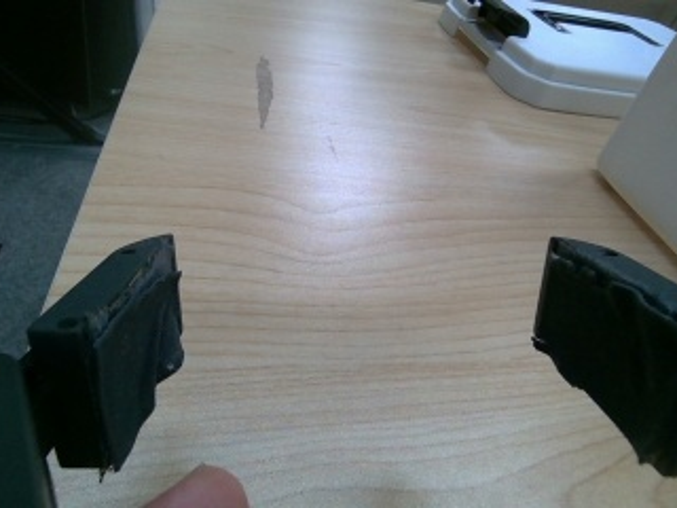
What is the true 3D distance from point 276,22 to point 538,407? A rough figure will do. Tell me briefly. distance from point 276,22 to point 538,407 is roughly 322 mm
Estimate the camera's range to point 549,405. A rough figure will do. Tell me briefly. Measured from the camera, point 549,405 is 146 mm away.
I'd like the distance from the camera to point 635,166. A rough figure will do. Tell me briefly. Point 635,166 lies at roughly 242 mm from the camera.
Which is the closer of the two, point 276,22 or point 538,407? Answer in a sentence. For point 276,22 versus point 538,407, closer to the camera is point 538,407.
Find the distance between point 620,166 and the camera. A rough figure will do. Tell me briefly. Judging by eye, point 620,166 is 250 mm from the camera.
